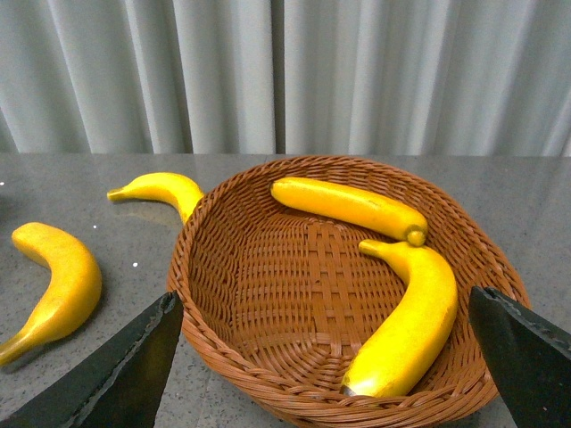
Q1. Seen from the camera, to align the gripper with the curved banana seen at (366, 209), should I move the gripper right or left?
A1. right

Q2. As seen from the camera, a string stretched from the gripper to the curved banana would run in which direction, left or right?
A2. right

